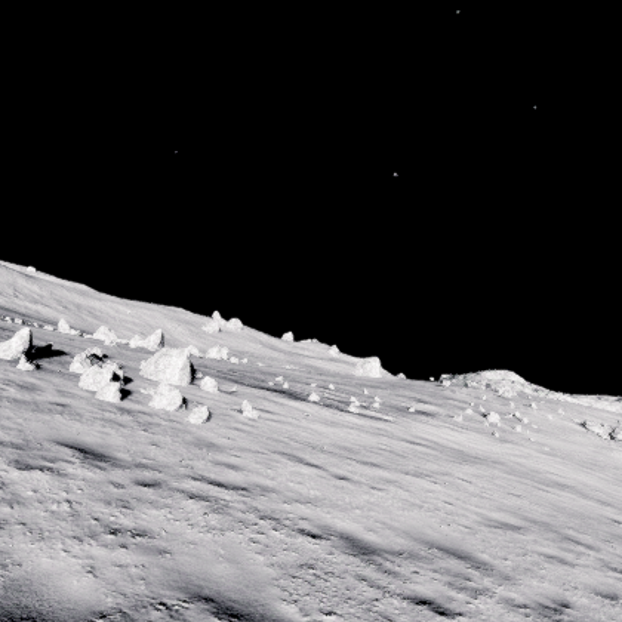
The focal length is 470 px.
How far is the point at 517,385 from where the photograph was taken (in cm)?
4315

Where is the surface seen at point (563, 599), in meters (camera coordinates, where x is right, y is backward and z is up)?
(3.45, -6.65, -3.93)

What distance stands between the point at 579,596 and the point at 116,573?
6.35 meters

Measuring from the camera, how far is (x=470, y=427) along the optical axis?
21880 mm

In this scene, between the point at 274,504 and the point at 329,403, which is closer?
the point at 274,504

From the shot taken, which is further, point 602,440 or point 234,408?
point 602,440

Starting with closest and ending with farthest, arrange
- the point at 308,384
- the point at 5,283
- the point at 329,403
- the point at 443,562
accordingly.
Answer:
1. the point at 443,562
2. the point at 329,403
3. the point at 308,384
4. the point at 5,283

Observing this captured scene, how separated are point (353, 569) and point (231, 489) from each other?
7.60 feet

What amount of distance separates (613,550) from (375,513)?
18.4 feet

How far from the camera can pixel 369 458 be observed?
38.8ft

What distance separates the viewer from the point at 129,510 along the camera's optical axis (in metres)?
5.76

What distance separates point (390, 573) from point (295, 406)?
10.4 m

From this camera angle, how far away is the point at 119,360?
57.5ft

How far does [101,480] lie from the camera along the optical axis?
6377mm

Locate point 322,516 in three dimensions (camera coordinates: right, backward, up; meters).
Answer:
(0.17, -7.24, -3.08)

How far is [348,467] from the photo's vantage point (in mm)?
10469

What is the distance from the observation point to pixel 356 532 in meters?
6.98

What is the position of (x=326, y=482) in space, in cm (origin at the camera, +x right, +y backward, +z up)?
(29, -900, -320)

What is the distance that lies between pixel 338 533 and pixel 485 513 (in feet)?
14.9

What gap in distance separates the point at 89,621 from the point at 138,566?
926mm

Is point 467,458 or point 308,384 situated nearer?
point 467,458

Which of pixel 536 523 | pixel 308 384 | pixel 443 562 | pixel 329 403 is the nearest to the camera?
pixel 443 562

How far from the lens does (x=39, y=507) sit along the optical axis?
17.2ft
